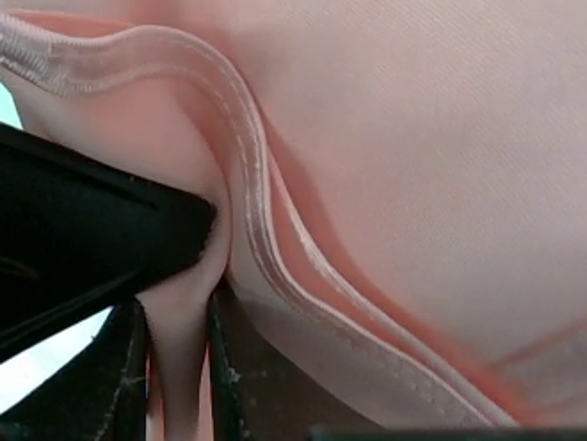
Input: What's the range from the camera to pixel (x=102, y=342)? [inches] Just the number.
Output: 4.5
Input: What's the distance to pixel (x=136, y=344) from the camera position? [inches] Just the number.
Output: 4.7
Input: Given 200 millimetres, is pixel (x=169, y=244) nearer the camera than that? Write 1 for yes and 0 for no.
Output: 1
